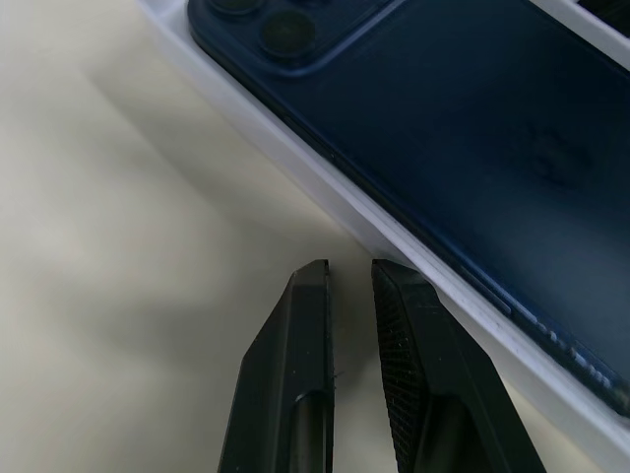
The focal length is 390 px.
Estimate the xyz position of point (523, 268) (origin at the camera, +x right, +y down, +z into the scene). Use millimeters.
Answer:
(45, 7, 84)

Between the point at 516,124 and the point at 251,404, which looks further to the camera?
the point at 516,124

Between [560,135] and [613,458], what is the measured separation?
7.3cm

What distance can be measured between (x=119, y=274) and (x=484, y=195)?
3.55 inches

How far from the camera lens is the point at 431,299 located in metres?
0.071

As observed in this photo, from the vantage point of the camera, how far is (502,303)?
0.270ft

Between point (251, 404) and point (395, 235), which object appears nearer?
point (251, 404)

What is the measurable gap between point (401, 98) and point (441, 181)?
2.3 centimetres

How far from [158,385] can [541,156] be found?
0.105m

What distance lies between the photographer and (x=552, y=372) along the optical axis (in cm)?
7.9

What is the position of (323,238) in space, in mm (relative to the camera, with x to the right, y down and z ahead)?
(2, 0, 100)

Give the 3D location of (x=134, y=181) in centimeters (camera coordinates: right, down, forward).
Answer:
(-4.9, -1.5, 10.4)

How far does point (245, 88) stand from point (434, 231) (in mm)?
58

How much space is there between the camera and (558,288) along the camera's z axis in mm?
83

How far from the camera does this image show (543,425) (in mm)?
88

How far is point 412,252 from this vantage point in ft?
0.280

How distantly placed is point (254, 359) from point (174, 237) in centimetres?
4.9

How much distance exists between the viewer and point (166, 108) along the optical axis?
0.357 feet

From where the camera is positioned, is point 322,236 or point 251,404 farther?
point 322,236

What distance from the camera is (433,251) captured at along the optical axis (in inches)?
3.38

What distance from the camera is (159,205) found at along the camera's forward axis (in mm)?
103
